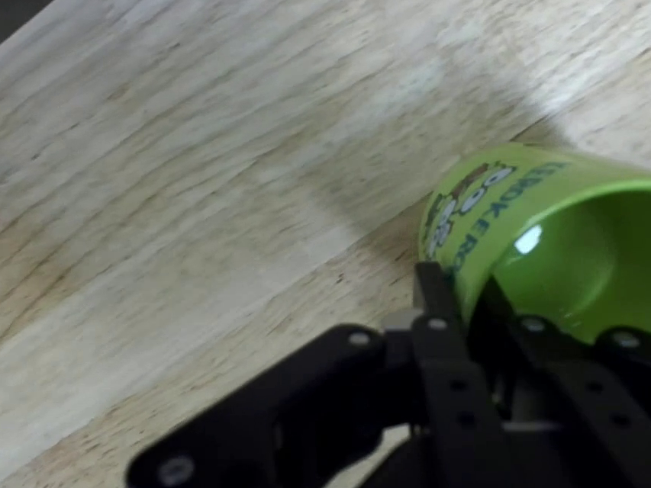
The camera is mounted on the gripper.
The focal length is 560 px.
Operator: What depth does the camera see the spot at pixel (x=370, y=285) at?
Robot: The depth is 9.5 in.
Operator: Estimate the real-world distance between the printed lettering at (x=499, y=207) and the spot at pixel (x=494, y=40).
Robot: ~3.6 in
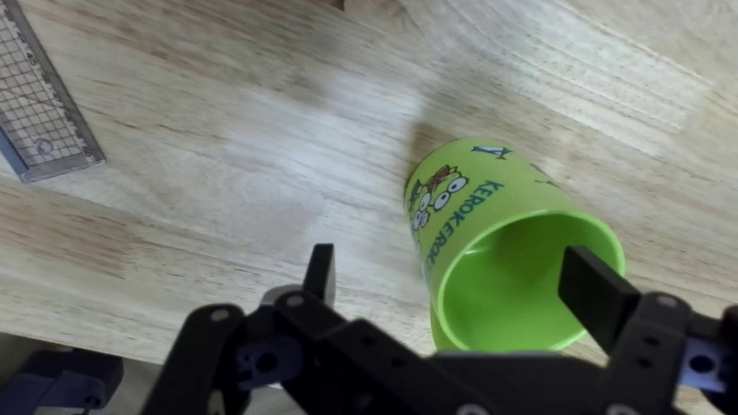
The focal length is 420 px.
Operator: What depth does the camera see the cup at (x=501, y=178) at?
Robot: The depth is 7.7 in.
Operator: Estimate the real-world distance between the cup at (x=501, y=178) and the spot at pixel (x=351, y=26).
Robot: ~4.3 in
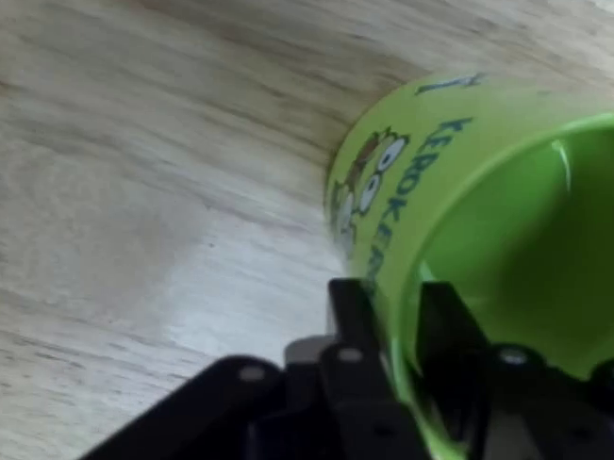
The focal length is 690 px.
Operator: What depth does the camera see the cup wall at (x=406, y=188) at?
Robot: The depth is 6.1 in.
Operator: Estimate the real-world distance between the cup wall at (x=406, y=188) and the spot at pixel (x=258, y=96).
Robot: ~3.0 in
